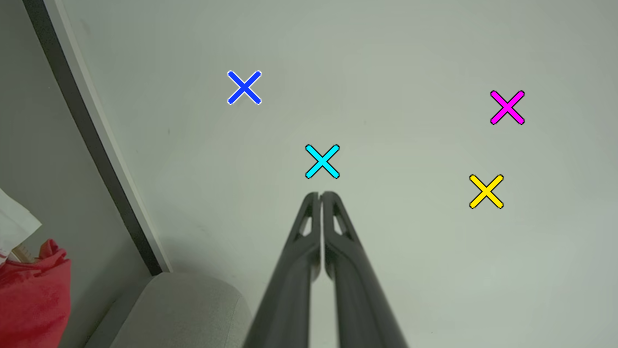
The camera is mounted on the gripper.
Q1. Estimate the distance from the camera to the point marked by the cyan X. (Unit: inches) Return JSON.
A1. {"result_in": 24.0}

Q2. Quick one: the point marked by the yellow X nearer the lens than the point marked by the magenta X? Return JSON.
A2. {"result": false}

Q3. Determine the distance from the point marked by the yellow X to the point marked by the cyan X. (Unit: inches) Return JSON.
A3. {"result_in": 16.0}

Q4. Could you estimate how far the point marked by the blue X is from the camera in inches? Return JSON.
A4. {"result_in": 20.7}

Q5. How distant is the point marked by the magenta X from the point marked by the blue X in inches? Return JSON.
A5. {"result_in": 20.8}

